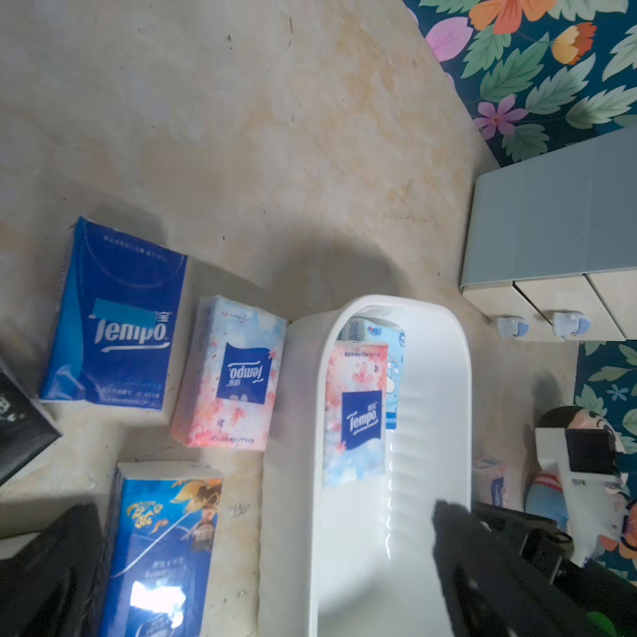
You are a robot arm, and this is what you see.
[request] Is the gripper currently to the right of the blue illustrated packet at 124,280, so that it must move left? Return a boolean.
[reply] true
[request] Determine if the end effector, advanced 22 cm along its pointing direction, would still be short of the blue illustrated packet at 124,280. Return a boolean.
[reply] false
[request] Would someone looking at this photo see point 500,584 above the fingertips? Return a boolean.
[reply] false
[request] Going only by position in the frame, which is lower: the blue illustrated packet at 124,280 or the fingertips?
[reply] the fingertips
